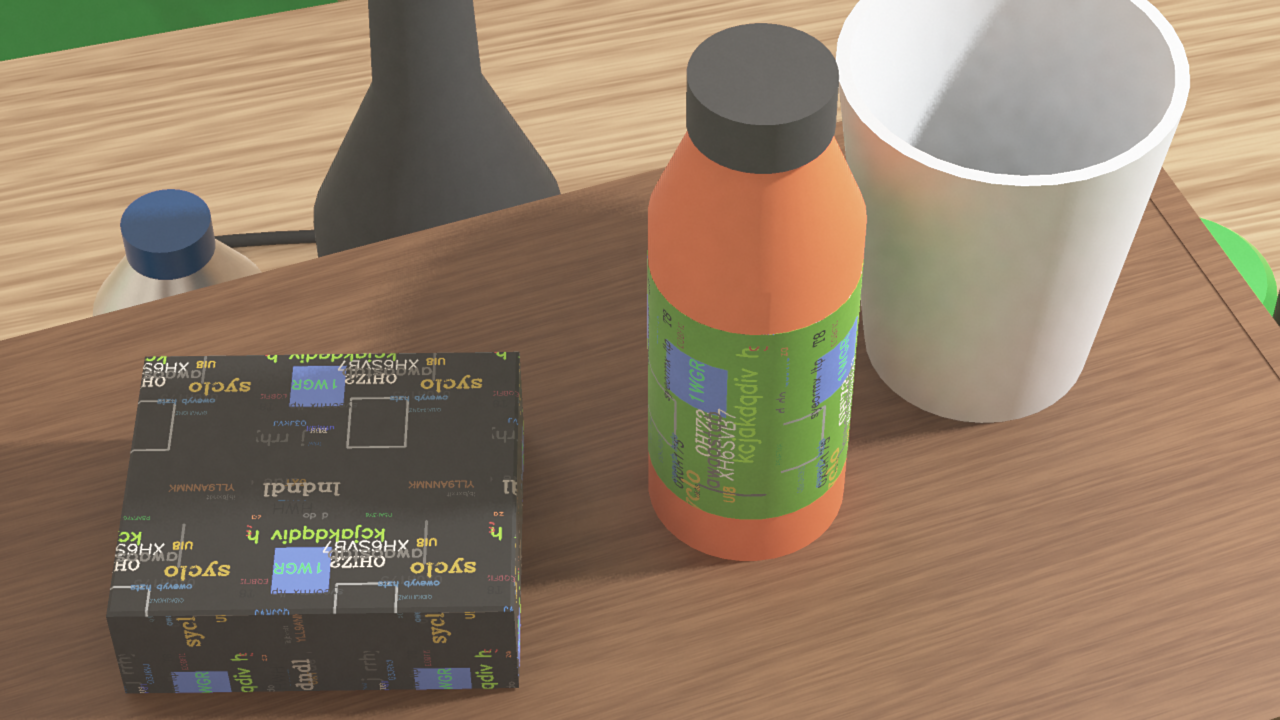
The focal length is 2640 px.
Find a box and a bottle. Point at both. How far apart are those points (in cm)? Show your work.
Box: at (322, 524), depth: about 56.7 cm
Bottle: at (753, 300), depth: about 53.4 cm
Gap in the image plane: about 10.3 cm
Depth gap = 56.7 - 53.4 = 3.3 cm
Total distance = sqrt(gap in the image plane^2 + depth gap^2) = sqrt(10.3^2 + 3.3^2) = 10.8 cm
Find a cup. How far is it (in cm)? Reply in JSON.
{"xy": [986, 247], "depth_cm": 56.9}
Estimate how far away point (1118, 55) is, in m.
0.60
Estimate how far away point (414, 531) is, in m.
0.57
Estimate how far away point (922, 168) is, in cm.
55.7
